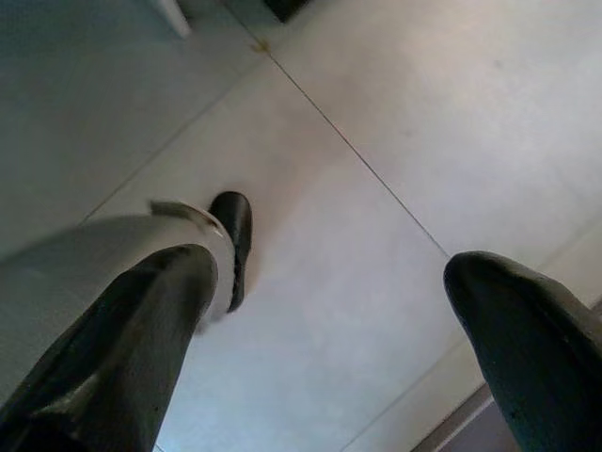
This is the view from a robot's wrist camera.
The depth of the tiled floor at (395, 123) is 61.6 centimetres.
The depth of the spot at pixel (345, 324) is 63.9 centimetres.
The depth of the spot at pixel (212, 396) is 64.3 centimetres.
The depth of the spot at pixel (198, 393) is 64.2 centimetres.
The depth of the spot at pixel (150, 338) is 6.9 centimetres.
The depth of the spot at pixel (370, 88) is 60.9 centimetres.
For the spot at pixel (525, 91) versus the spot at pixel (145, 356), the deeper object is the spot at pixel (525, 91).
